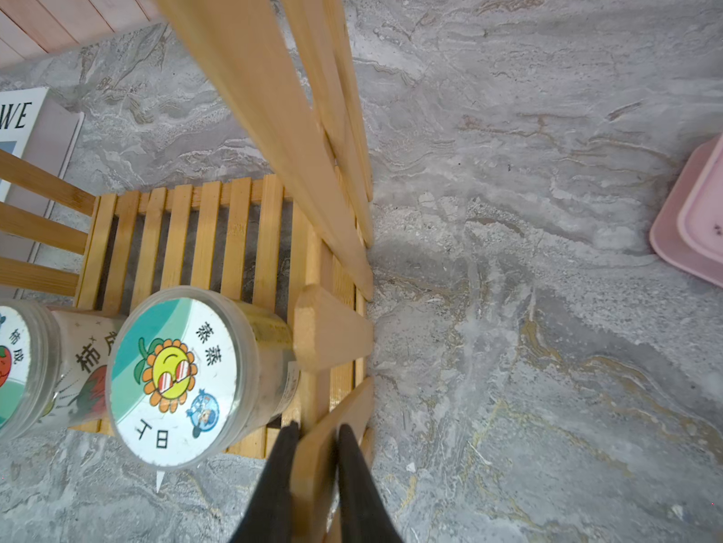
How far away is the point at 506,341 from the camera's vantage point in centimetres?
22.9

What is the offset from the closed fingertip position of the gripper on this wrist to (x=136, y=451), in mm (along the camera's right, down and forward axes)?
(-95, 32, 38)

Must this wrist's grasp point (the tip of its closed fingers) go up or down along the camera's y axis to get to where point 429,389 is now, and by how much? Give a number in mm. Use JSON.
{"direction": "down", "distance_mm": 29}

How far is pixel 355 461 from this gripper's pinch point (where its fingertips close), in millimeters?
22

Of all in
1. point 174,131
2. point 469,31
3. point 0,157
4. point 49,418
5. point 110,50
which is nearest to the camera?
point 49,418

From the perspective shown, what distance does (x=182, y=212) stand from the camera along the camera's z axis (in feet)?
0.82

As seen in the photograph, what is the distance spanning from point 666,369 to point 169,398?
0.947 ft

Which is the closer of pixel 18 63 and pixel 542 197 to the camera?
pixel 542 197

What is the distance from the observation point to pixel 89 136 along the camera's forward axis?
33.0 centimetres

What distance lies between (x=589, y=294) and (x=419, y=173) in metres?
0.14

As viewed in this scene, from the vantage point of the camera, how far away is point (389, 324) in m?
0.24

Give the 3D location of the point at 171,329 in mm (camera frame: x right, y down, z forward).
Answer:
(-99, 28, 144)

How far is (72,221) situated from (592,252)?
1.636ft

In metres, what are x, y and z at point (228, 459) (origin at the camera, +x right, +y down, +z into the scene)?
(-0.108, 0.140, 0.231)

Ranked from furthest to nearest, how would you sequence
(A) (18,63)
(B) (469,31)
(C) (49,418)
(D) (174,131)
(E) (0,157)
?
(A) (18,63)
(D) (174,131)
(B) (469,31)
(E) (0,157)
(C) (49,418)

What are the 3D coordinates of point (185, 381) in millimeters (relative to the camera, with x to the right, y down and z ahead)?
(-86, 50, 138)

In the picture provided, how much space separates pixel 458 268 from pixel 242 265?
0.17m

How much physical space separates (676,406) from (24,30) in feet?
2.73

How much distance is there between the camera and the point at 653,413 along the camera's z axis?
0.21 m

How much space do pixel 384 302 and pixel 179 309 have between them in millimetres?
148

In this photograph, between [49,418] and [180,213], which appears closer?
[49,418]

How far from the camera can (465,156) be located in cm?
26.2

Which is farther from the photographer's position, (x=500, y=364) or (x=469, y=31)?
(x=469, y=31)

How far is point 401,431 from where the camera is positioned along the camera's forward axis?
22.4 cm

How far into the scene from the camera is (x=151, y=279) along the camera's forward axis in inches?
9.67

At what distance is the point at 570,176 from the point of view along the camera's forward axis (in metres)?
0.25

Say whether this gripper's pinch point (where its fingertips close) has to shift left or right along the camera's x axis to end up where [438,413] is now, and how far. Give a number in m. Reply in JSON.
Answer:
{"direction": "right", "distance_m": 0.066}
